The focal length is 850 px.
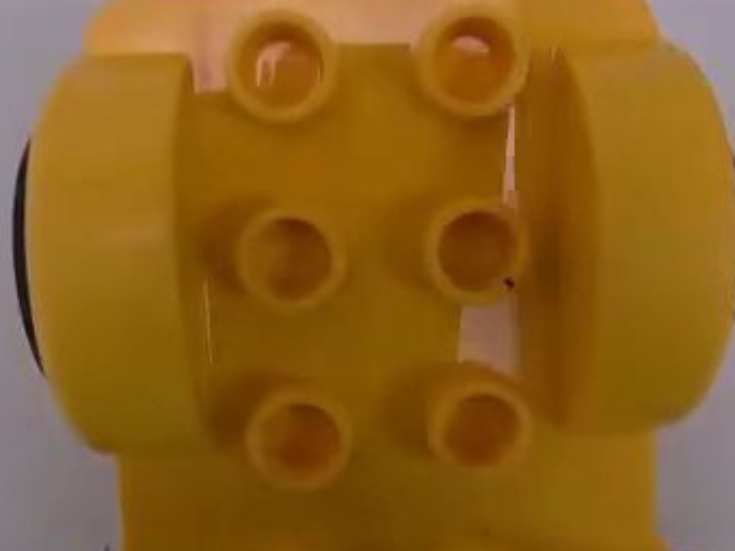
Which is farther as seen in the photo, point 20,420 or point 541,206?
point 20,420

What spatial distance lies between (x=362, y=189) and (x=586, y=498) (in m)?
0.035

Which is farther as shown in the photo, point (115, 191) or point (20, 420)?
point (20, 420)

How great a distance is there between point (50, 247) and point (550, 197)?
41mm

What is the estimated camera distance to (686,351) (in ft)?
0.222

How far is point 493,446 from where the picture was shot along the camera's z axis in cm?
7.4

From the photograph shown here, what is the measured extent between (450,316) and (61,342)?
1.29 inches

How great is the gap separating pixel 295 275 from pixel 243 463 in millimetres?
18

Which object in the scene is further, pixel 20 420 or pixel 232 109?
pixel 20 420

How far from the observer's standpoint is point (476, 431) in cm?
7.5

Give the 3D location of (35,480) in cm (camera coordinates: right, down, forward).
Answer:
(-4.4, 2.7, 11.2)

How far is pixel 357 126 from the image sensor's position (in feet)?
0.240

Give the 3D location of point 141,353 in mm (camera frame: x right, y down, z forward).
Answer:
(-18, 6, 66)

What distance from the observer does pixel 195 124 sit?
0.073 m

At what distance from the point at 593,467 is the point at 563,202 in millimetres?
25

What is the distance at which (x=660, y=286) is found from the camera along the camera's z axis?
0.065 meters

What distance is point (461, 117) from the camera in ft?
0.238

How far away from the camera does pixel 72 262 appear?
0.065 meters

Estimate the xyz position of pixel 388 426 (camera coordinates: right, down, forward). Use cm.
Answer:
(0.2, 1.4, 7.6)

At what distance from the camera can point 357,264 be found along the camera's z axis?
7.4 cm
